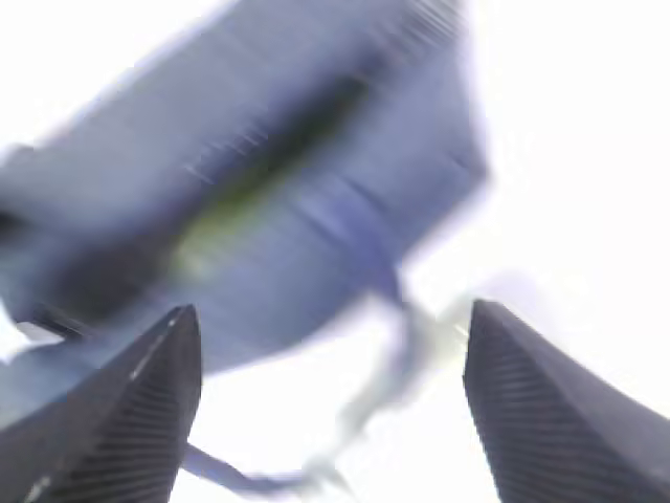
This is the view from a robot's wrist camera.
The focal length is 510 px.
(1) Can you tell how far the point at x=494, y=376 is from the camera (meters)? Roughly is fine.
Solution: 0.10
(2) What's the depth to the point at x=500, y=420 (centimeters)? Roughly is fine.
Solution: 10
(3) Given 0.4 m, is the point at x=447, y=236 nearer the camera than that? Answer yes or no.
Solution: Yes.
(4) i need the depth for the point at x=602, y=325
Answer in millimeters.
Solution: 290
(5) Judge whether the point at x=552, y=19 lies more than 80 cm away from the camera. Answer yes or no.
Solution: No.
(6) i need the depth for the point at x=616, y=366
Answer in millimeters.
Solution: 286
